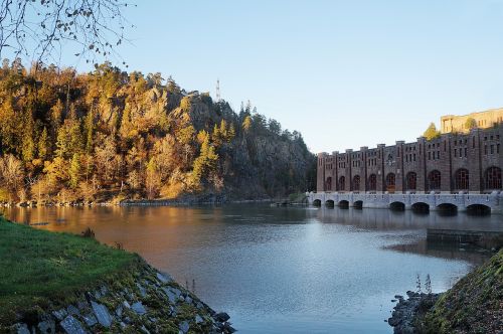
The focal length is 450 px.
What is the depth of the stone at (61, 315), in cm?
985.9
